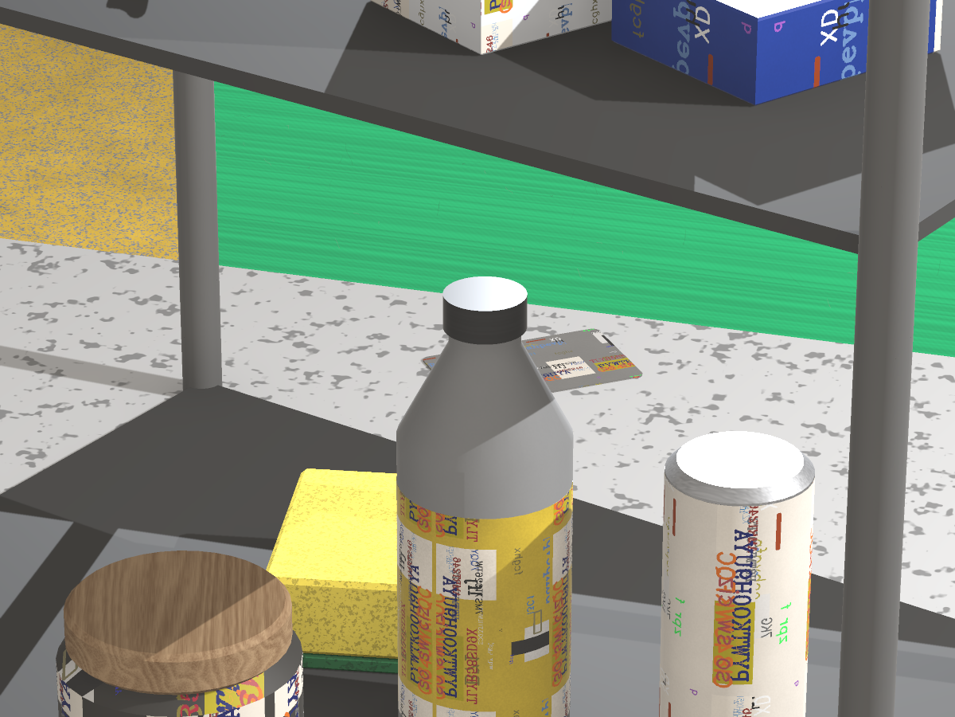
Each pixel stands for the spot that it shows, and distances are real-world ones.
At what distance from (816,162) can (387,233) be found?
1022 mm

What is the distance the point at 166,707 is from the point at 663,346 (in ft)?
1.960

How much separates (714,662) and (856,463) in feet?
0.767

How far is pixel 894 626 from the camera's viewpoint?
127.3 cm

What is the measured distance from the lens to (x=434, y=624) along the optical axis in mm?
1501

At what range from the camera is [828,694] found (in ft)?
5.190

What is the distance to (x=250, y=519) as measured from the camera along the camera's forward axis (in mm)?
1712

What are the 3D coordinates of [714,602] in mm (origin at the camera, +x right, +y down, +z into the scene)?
(83, 86, 1459)

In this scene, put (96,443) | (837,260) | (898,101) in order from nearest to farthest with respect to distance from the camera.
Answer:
(898,101) → (96,443) → (837,260)

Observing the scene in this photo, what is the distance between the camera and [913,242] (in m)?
1.219

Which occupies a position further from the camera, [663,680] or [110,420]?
[110,420]

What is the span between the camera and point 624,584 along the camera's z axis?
1661mm

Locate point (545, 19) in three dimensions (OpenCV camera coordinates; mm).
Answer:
(23, -112, 1373)

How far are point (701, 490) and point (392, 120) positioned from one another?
20.4 cm

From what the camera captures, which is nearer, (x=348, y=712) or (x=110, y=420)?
(x=348, y=712)

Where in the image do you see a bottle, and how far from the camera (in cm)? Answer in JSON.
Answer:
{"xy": [484, 522], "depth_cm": 147.7}

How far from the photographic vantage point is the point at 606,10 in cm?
138.8

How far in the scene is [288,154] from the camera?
2.288 m
